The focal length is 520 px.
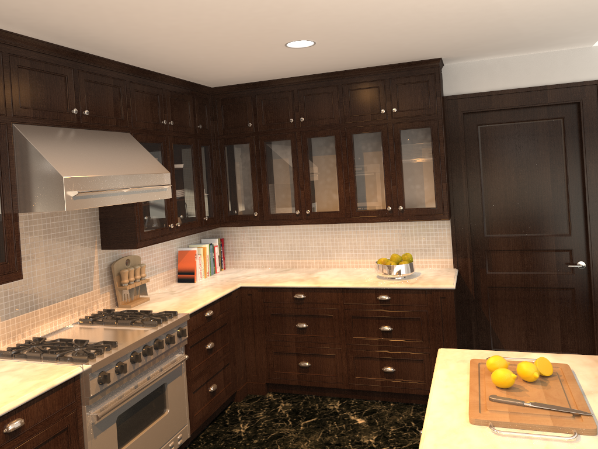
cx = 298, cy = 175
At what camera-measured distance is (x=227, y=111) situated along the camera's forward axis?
4.59m

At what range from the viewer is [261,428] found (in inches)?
143

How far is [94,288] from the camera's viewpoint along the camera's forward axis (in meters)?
3.51

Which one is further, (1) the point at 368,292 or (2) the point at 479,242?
(2) the point at 479,242

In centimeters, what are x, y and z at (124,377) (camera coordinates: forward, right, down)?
(276, -94, 108)

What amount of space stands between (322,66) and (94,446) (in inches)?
114

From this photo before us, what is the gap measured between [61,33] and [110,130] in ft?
2.52

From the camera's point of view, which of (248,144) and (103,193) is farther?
(248,144)

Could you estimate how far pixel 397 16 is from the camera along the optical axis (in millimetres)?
2795

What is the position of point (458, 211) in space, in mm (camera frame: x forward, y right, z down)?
(4248, 1316, 293)

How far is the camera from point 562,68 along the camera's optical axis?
3.98 m

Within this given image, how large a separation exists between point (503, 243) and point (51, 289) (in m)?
3.37

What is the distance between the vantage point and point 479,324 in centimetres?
430

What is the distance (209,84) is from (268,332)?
2136 millimetres

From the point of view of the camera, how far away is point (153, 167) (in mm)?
3294

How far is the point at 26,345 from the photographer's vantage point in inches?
111

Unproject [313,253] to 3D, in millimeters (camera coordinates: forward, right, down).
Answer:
(4668, 135, 703)

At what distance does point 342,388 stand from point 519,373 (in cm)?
226

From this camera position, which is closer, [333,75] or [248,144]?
[333,75]

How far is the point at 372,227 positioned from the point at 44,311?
2603 millimetres

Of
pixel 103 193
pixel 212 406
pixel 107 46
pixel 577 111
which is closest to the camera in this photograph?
pixel 103 193

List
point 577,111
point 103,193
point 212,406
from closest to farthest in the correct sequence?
point 103,193 → point 212,406 → point 577,111

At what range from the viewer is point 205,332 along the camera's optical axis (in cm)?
368
